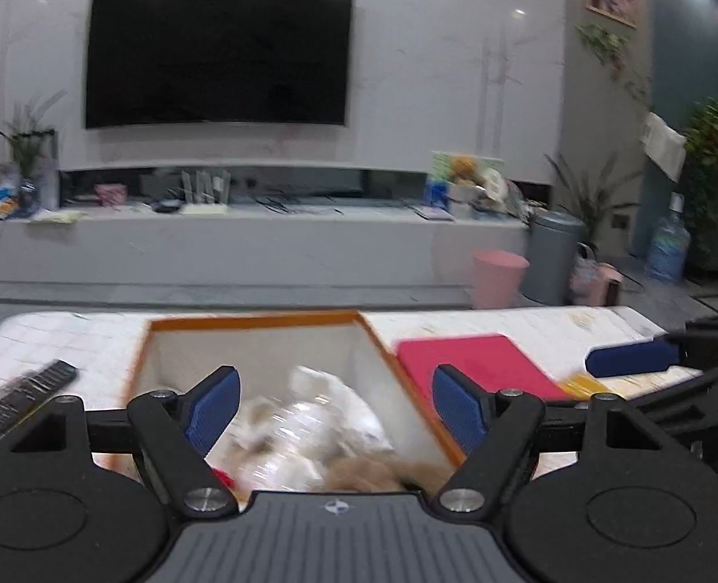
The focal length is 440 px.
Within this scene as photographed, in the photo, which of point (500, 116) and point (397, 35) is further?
point (500, 116)

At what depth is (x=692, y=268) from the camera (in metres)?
2.350

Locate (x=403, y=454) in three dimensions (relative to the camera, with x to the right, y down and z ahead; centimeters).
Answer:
(3.6, 12.7, 32.4)

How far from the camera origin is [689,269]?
2364mm

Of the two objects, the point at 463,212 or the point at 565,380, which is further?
the point at 463,212

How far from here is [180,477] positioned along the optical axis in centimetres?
6.6

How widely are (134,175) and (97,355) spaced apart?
1.562m

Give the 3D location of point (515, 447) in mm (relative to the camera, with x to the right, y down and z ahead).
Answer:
(30, 30, 77)

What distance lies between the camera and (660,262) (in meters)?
2.290

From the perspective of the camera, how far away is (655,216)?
2.335 meters

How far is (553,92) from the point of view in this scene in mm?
1953

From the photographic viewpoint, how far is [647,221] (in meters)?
2.356

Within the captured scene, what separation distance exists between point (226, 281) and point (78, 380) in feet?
4.449

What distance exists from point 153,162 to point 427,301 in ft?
4.458

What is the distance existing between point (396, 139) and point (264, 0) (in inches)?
34.19

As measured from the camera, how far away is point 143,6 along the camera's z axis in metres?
1.382

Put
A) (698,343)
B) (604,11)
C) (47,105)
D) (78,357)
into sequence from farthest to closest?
(604,11)
(47,105)
(78,357)
(698,343)

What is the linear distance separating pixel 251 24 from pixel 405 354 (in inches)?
66.69

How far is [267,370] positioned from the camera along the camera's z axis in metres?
0.446

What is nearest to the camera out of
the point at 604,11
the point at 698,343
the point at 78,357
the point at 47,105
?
the point at 698,343

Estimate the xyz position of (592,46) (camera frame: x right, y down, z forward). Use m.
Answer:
(1.320, -1.323, 1.880)

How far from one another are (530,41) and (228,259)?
5.951 ft

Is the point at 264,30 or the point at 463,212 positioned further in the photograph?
the point at 463,212
